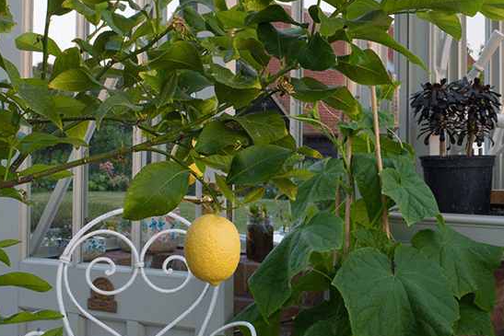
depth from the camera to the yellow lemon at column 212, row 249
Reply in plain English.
In camera coordinates, the yellow lemon at column 212, row 249 has a depth of 1.29 m.
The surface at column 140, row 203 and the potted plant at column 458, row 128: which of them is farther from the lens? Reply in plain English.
Of the surface at column 140, row 203 and the potted plant at column 458, row 128, the camera is farther from the potted plant at column 458, row 128.
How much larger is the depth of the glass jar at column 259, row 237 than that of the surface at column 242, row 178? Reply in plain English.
Along the optical axis, the glass jar at column 259, row 237 lies beyond the surface at column 242, row 178 by 1.39 m.
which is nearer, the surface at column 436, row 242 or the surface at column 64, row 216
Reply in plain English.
Comparing the surface at column 436, row 242 with the surface at column 64, row 216, the nearer to the camera is the surface at column 436, row 242.
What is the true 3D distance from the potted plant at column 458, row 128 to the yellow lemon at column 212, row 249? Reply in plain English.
A string stretched from the potted plant at column 458, row 128 to the yellow lemon at column 212, row 249 would measure 1.29 m.
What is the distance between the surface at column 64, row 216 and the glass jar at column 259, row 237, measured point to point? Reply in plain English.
Measured in 3D, the distance from the surface at column 64, row 216 to the glass jar at column 259, row 237 is 0.72 m.
